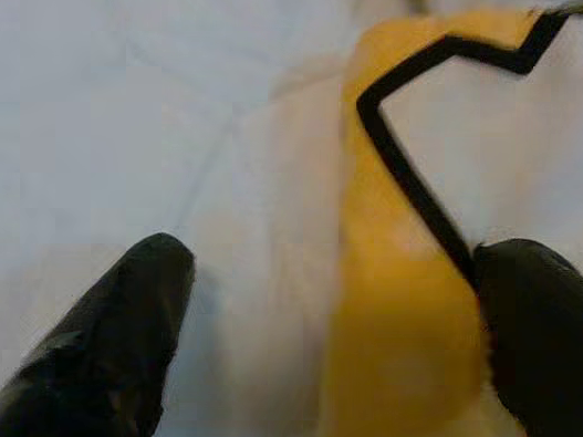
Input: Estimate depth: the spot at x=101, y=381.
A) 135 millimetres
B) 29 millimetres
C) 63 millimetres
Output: C
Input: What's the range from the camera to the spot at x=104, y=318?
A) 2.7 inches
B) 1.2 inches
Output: A
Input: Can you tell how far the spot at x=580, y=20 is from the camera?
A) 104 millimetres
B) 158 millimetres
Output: A
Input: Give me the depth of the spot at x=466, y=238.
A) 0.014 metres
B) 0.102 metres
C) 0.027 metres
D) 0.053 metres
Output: B
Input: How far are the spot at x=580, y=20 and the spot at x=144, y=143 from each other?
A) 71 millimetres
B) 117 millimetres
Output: B
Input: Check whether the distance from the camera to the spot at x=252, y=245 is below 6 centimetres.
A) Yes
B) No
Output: B
